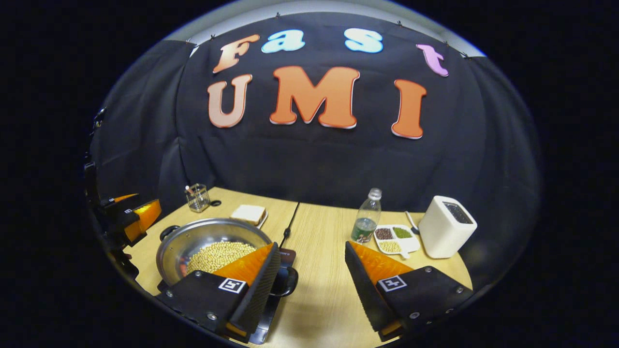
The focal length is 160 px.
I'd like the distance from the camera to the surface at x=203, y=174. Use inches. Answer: That's 25.0 in.
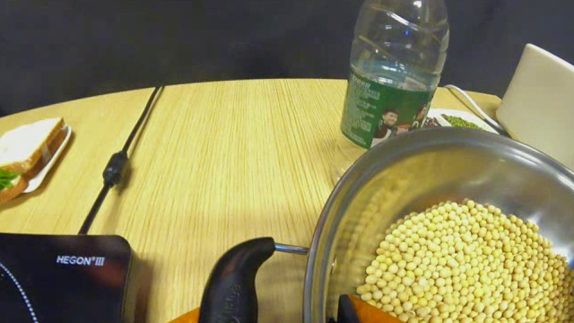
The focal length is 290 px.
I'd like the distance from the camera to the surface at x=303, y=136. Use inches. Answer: That's 11.6 in.
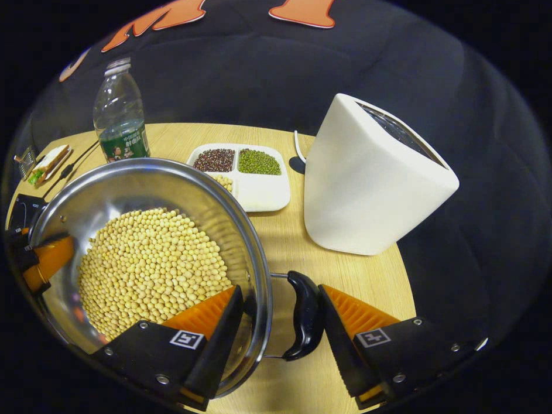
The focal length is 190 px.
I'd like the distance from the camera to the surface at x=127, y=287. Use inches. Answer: That's 5.1 in.
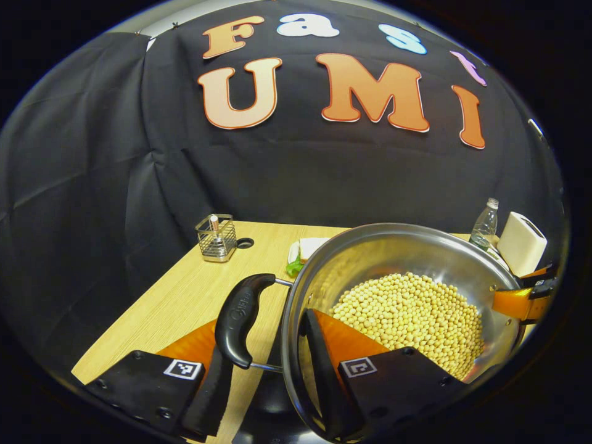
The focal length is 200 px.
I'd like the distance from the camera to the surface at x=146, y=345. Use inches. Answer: That's 6.8 in.
